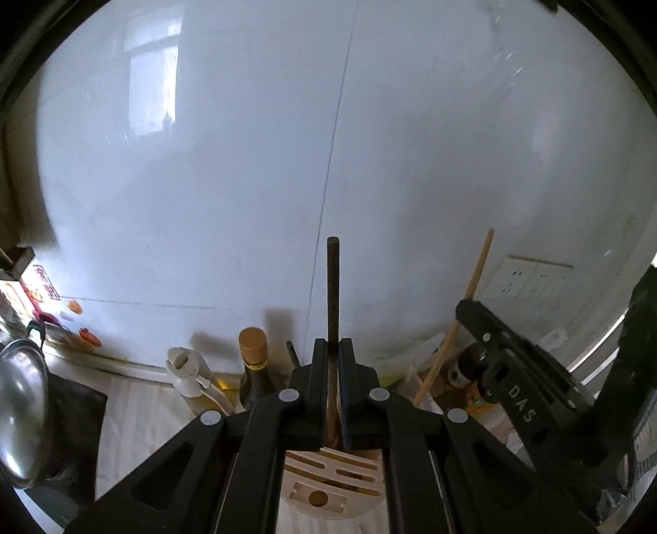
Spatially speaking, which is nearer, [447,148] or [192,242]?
[447,148]

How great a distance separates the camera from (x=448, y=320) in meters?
0.37

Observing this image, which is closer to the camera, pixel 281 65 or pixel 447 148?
pixel 281 65

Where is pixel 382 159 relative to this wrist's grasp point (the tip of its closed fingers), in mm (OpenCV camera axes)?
(44, -135, 63)

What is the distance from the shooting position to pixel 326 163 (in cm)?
19.2

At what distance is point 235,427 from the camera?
63mm

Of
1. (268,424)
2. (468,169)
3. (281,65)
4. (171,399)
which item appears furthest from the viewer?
(171,399)

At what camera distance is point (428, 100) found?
15.7 centimetres

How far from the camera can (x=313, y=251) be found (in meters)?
0.25

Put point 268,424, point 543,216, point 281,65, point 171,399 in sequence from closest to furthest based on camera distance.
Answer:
1. point 268,424
2. point 281,65
3. point 543,216
4. point 171,399

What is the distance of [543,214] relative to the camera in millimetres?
245

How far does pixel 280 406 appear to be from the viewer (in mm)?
70

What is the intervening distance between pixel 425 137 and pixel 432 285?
7.41 inches

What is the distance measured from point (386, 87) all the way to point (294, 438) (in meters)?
0.22

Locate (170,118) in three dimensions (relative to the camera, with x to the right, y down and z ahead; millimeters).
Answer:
(-128, -128, 140)

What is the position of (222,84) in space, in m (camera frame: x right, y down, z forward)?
(-0.080, -0.144, 0.133)

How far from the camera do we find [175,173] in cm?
17.3

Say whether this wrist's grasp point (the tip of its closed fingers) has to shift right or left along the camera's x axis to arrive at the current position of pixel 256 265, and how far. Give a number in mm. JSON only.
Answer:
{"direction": "left", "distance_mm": 77}

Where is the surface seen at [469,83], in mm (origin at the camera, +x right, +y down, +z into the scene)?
(120, -169, 143)

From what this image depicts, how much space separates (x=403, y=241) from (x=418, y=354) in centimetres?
20.7

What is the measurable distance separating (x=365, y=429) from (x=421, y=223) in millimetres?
219

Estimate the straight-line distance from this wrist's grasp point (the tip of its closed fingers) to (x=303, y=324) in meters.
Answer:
0.20

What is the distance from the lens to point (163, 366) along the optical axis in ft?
1.24

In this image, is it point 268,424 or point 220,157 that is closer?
point 268,424

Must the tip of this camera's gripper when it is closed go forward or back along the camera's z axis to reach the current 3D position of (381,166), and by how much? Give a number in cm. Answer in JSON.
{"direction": "forward", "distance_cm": 6.7}

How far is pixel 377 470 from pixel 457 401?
0.764 feet

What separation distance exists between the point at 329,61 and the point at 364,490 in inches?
14.67
